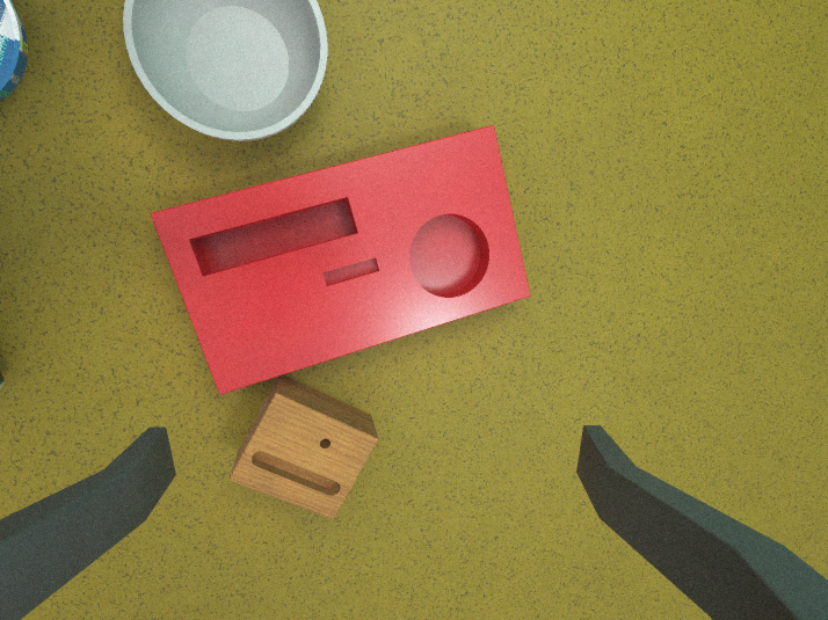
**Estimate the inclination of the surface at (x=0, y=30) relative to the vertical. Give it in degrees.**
approx. 90 deg

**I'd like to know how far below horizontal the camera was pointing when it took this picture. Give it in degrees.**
approx. 75 deg

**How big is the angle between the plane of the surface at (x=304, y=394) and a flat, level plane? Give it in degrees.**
approx. 90 deg

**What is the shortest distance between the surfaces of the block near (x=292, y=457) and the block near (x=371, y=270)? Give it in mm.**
approx. 5 millimetres

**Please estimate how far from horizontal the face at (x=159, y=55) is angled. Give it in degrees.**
approx. 54 deg

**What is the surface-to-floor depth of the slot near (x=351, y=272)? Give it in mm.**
approx. 7 millimetres

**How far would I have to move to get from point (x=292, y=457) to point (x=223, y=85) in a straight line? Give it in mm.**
approx. 205 millimetres

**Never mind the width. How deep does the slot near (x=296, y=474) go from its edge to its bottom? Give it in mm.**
approx. 7 millimetres

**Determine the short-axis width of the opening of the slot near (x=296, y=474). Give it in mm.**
approx. 9 millimetres

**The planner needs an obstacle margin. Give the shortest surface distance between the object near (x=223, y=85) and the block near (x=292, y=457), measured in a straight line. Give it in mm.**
approx. 130 millimetres

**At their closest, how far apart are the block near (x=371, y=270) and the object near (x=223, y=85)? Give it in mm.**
approx. 21 millimetres

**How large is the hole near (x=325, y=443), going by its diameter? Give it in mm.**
approx. 6 millimetres

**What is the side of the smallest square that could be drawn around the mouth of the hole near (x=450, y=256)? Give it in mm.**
approx. 48 millimetres

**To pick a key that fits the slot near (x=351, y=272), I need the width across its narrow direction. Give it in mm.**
approx. 8 millimetres

